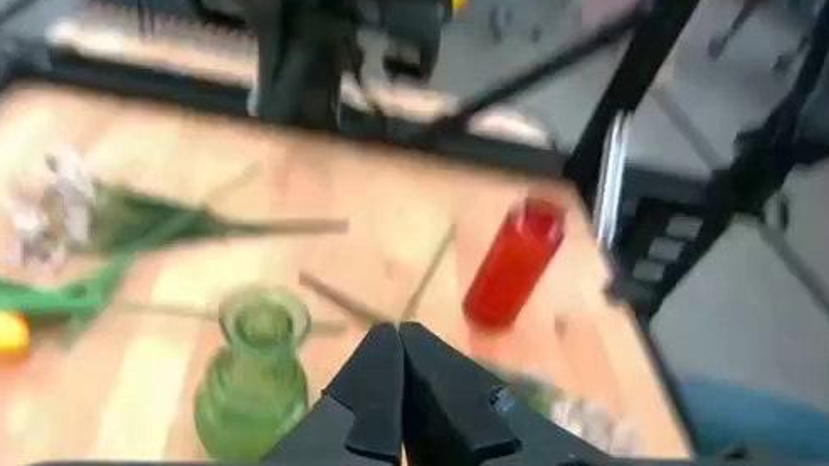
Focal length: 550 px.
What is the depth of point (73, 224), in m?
0.476
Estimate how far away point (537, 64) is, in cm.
64.6
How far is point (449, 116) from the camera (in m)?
0.687
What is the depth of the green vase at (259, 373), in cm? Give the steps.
True span: about 6.0 cm
Edge pixels: (208, 372), (305, 374)
Apparent span = sqrt((305 - 208)^2 + (374 - 372)^2) = 97 px
Distance from the camera = focal length * true span / apparent span = 550 * 6.0 / 97 = 34.0 cm
